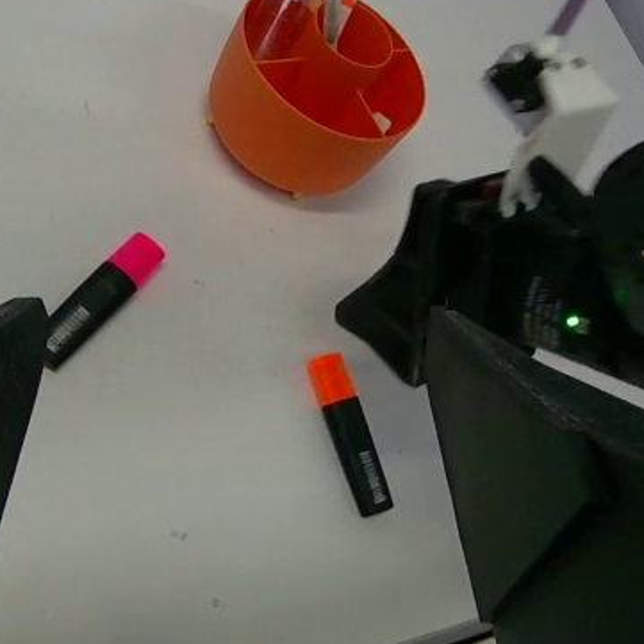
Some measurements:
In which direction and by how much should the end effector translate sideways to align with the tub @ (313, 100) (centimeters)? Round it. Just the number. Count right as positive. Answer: +4
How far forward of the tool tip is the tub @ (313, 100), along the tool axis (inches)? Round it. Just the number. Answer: 12
